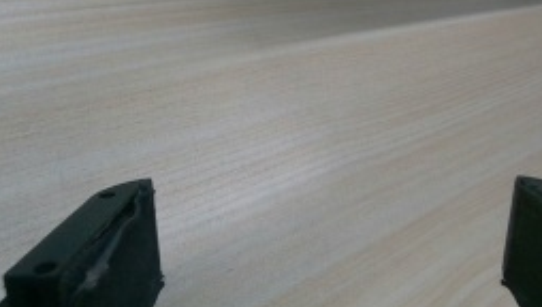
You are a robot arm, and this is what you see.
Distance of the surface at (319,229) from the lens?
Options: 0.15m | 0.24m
0.15m
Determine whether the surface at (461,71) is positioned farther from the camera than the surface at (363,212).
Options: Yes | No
Yes
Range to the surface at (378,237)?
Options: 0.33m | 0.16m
0.16m
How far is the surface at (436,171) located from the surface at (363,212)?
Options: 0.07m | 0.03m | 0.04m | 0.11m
0.04m
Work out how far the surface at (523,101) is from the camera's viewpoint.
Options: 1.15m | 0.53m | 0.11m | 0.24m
0.24m
